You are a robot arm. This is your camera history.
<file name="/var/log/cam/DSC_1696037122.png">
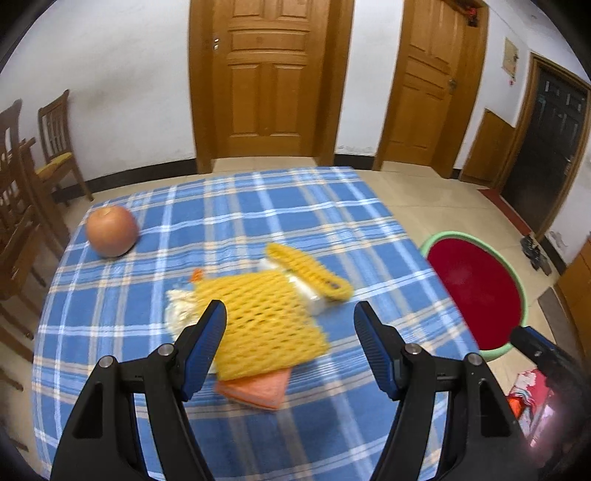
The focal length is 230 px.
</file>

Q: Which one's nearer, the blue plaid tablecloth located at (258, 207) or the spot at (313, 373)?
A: the spot at (313, 373)
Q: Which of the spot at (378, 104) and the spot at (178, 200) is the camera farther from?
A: the spot at (378, 104)
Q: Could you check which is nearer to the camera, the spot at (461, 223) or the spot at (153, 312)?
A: the spot at (153, 312)
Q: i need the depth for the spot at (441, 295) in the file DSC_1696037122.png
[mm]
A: 230 mm
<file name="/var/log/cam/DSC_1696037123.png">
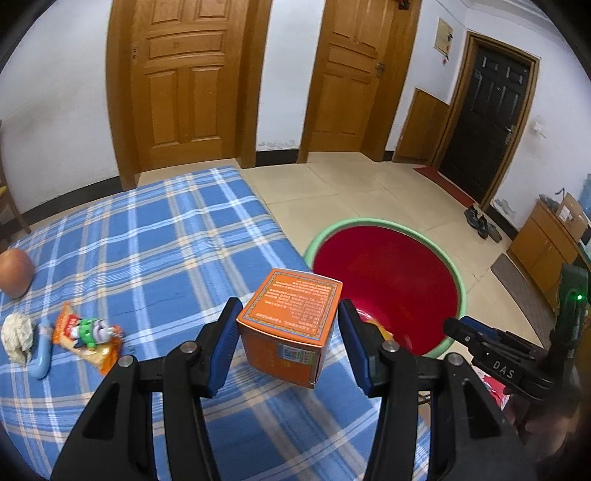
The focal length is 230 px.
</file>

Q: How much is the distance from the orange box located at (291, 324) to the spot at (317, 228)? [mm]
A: 1107 mm
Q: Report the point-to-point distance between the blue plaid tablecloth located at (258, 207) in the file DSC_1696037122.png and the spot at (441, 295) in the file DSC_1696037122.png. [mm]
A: 275 mm
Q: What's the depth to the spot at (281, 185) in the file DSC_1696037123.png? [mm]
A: 1456 mm
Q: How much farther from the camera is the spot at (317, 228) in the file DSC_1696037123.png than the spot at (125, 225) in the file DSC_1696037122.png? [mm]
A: 964 mm
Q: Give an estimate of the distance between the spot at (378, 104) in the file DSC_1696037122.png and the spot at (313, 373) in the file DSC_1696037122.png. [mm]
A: 1675 mm
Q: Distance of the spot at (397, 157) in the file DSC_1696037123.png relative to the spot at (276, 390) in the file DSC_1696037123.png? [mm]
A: 2558 mm
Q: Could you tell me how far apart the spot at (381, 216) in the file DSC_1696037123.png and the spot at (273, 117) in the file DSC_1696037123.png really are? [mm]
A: 980 mm
